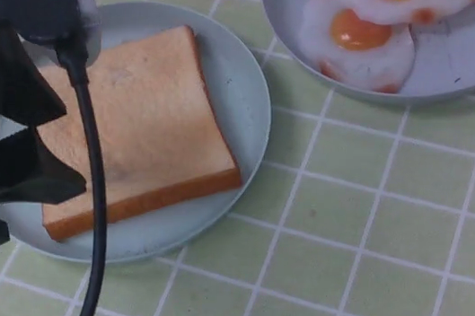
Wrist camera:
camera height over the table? 41.4 cm
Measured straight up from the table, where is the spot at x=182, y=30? 2.0 cm
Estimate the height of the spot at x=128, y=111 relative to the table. 2.0 cm
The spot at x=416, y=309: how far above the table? 0.0 cm
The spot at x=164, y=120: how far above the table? 1.9 cm
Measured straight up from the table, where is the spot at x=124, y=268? 0.0 cm
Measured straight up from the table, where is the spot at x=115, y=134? 1.9 cm
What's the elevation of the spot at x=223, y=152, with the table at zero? 2.1 cm
